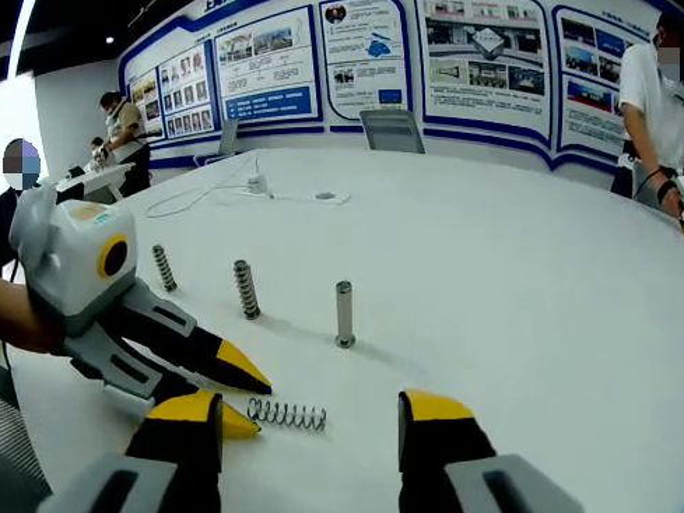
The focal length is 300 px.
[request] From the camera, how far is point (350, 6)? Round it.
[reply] Approx. 166 cm
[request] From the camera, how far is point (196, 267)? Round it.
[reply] Approx. 35 cm
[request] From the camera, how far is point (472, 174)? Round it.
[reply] Approx. 76 cm
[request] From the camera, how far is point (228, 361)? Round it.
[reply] Approx. 18 cm
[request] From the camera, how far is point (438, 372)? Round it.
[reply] Approx. 20 cm
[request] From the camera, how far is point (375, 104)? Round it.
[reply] Approx. 205 cm
